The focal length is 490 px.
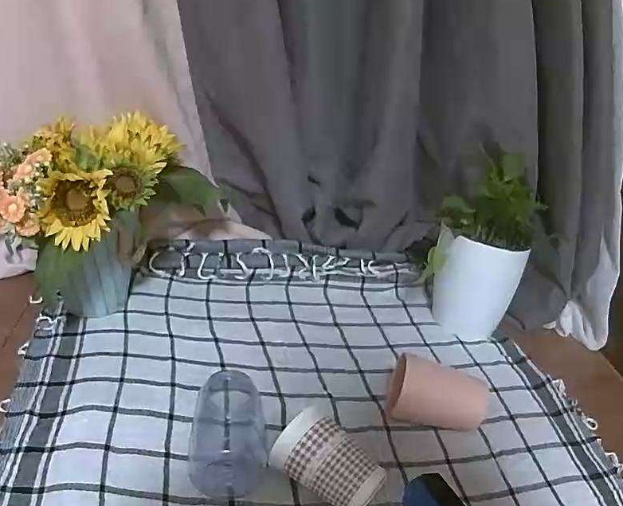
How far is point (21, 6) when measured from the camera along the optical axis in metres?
0.55

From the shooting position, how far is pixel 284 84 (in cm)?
67.6

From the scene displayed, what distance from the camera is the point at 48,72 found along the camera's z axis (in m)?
0.60

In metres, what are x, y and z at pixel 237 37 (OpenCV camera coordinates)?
(-0.089, -0.311, 0.652)

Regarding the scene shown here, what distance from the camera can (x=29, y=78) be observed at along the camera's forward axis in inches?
23.29

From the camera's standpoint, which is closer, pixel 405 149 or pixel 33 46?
pixel 33 46

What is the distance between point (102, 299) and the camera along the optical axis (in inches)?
24.95

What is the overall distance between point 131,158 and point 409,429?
44.9 cm

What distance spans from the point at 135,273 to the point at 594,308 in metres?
0.79

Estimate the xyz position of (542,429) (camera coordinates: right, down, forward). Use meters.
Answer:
(0.303, 0.202, 0.542)

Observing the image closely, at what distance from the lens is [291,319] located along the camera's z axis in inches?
27.38

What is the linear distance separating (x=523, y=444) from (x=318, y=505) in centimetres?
27.4

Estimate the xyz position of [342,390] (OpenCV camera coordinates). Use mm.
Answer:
(39, 160, 568)

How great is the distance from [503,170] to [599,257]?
0.799ft

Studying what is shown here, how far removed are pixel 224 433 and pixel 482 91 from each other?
2.007ft

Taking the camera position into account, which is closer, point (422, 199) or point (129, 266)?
point (129, 266)

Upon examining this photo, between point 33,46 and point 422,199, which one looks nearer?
point 33,46

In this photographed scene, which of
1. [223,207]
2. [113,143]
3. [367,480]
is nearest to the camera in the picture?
[367,480]

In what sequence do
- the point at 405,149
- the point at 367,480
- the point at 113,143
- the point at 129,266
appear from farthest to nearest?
the point at 405,149
the point at 129,266
the point at 113,143
the point at 367,480

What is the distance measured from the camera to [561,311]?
2.500 feet

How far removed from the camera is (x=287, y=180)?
0.76 m

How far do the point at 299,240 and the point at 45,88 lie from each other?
0.47 metres

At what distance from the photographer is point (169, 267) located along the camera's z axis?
2.512ft
